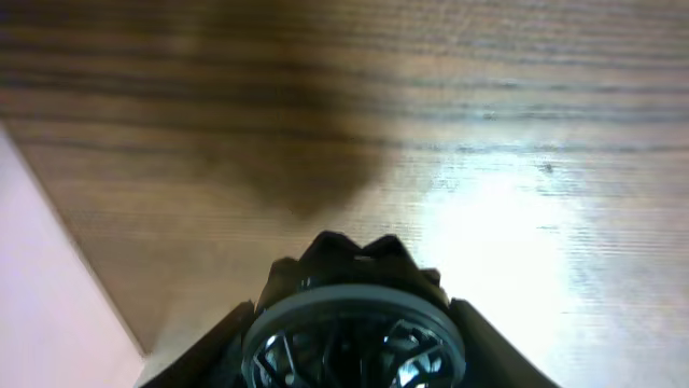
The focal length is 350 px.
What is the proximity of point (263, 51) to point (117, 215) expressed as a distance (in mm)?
83

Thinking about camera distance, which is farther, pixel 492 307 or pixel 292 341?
pixel 492 307

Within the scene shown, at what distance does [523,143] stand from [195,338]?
16.0 cm

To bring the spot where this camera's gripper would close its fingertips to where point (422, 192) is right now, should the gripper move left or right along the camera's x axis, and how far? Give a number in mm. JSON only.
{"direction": "right", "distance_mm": 28}

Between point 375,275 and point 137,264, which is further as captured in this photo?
point 137,264

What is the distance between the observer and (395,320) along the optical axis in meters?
0.075

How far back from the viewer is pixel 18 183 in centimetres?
11.7

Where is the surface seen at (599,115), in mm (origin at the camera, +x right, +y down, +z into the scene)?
(79, -24, 106)

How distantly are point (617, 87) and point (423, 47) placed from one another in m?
0.059

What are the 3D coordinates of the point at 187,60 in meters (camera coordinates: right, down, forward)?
(-0.044, -0.038, 0.100)

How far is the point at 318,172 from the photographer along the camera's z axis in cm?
11.8

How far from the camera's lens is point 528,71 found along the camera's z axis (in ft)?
0.328

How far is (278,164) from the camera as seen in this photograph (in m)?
0.116

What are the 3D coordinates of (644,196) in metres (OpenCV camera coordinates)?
(0.106, 0.001, 0.121)

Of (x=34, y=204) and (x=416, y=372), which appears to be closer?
(x=416, y=372)

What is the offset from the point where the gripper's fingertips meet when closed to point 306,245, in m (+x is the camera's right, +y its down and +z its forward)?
(-0.013, -0.015, 0.039)

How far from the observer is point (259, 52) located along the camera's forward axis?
9.9cm

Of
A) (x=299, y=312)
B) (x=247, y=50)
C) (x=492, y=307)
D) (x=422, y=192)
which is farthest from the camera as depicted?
(x=492, y=307)

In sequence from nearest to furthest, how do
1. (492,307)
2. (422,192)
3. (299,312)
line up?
1. (299,312)
2. (422,192)
3. (492,307)

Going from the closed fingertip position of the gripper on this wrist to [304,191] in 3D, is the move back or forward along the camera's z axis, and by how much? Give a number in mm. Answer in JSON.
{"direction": "forward", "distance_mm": 26}

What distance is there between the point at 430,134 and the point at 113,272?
0.136 meters

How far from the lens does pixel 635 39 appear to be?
0.313ft

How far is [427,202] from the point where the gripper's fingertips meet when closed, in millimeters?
52

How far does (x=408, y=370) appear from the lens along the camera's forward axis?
0.250 feet

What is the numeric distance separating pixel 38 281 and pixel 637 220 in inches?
8.56

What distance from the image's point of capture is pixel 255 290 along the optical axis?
0.146m
